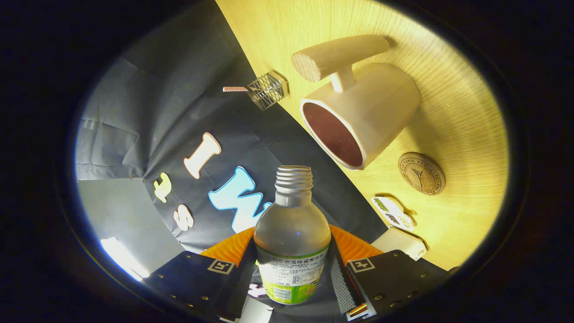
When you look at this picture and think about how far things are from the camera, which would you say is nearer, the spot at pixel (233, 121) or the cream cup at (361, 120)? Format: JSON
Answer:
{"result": "cream cup at (361, 120)"}
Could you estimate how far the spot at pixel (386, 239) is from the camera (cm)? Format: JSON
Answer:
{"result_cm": 36.1}
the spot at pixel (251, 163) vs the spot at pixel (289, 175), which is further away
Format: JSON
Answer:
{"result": "spot at pixel (251, 163)"}
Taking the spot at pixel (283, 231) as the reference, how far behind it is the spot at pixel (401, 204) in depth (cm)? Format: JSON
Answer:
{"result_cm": 17.0}
